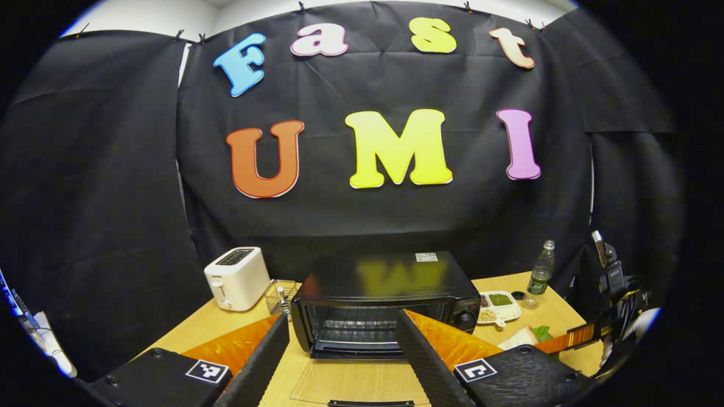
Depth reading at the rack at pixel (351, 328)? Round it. 43 centimetres
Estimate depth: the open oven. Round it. 33 centimetres
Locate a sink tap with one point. not in this picture
